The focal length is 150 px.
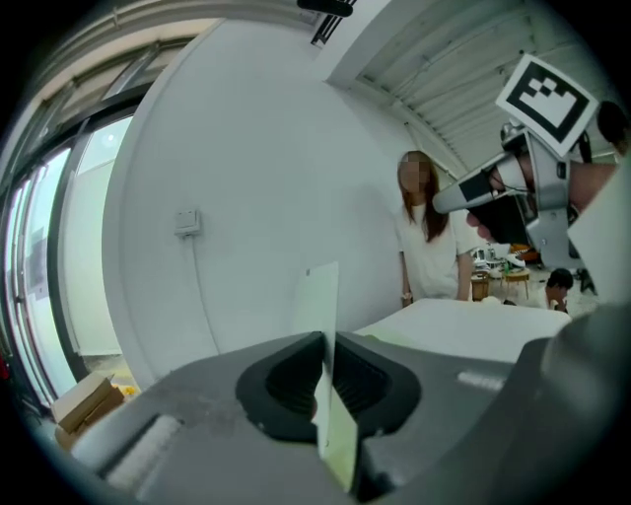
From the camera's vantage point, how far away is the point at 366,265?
2.300 feet

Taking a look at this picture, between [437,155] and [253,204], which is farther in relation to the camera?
[437,155]

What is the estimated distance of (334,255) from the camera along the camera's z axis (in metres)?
0.627

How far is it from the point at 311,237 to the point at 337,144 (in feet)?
1.890

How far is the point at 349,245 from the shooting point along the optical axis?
668 mm

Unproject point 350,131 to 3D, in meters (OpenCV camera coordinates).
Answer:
(0.196, -0.800, 0.777)

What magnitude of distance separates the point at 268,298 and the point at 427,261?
2.459 feet

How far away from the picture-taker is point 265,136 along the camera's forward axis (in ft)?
1.756

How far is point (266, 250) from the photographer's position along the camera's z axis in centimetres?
51.0

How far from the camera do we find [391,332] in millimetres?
463

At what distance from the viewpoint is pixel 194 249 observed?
1.326ft

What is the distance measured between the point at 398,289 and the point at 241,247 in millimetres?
836

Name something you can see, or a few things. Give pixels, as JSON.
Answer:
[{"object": "thin sheet", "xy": [318, 295]}]

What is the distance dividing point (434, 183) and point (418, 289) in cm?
55.6

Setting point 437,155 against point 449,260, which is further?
point 437,155

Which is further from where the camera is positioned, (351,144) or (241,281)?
(351,144)

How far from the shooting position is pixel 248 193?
0.496 m

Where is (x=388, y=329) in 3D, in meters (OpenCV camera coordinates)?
(0.255, 0.272, 0.488)
